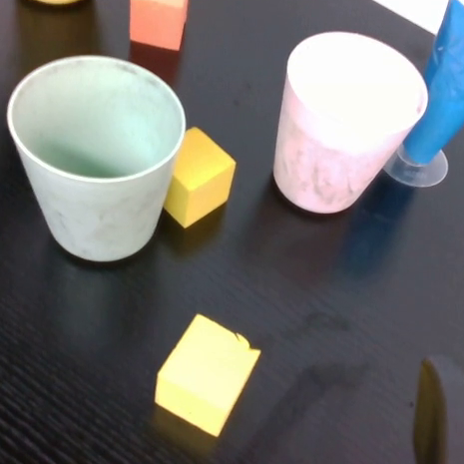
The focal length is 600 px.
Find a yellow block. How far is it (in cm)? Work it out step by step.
Location: (207, 372)
Edge pixels: (180, 418), (228, 329)
Size in the image = sqrt((228 - 180)^2 + (418 - 329)^2) = 101 px
True size ≈ 5.1 cm
Distance from the camera = focal length * true size / size in the image = 600 * 5.1 / 101 = 30.3 cm
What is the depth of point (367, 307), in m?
0.365
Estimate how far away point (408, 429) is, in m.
0.326
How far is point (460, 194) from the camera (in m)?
0.435
